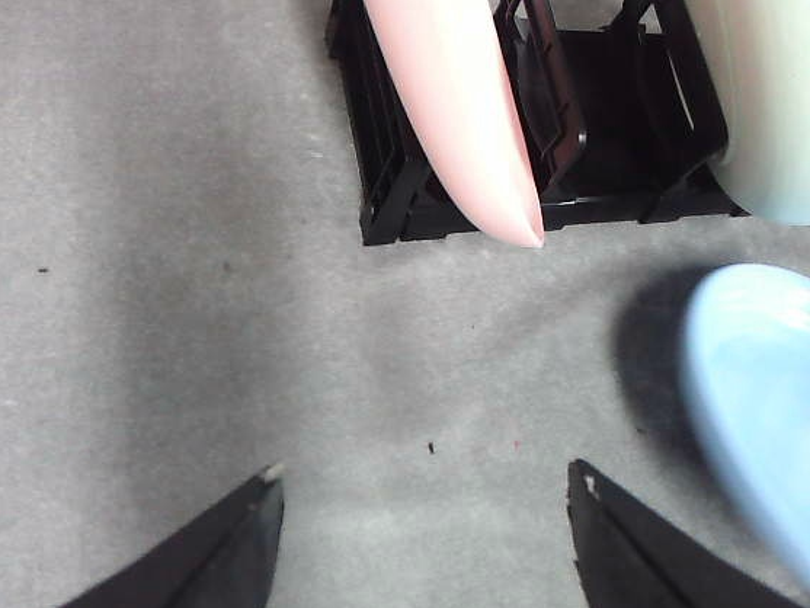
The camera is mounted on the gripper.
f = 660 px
Measured left/right from the fingertips, the blue plate at (780, 352) sits 196 mm right.
The approach depth from the fingertips to the blue plate at (780, 352) is about 236 mm.
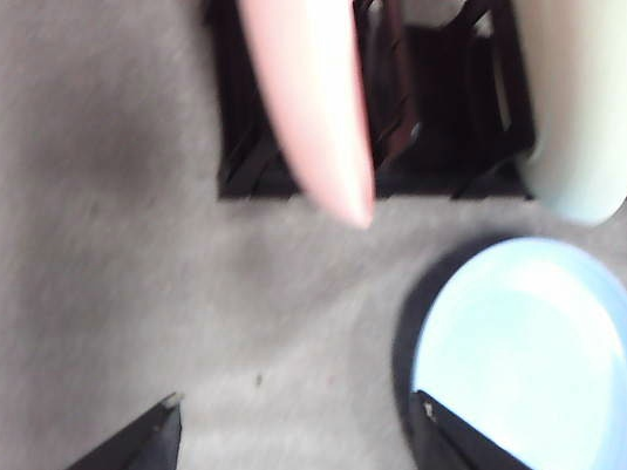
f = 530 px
Measured left/right from the fingertips, the plate at (537, 348) sits 161 mm right.
The approach depth from the fingertips to the plate at (537, 348) is about 217 mm.
